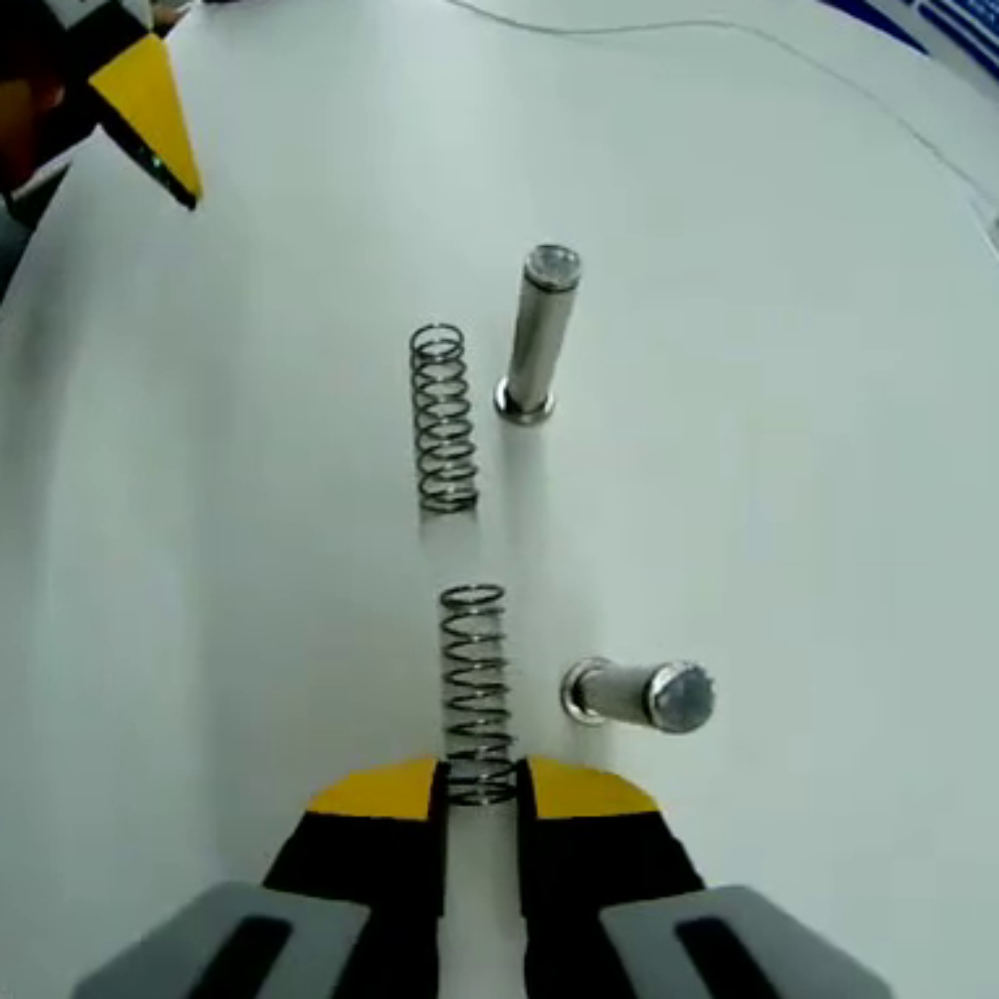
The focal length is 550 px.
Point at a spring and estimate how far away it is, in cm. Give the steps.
Pixel: (470, 611)
Edges: (443, 696), (506, 693)
Span in pixels = √((506 − 443)² + (696 − 693)²) = 63 px
True span ≈ 1.5 cm
Distance = focal length × true span ÷ span in pixels = 550 × 1.5 ÷ 63 = 13.1 cm
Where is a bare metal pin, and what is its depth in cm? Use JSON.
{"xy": [522, 397], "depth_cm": 14.4}
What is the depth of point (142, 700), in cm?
12.3
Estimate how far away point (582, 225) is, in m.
0.181
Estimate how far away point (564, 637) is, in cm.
13.5
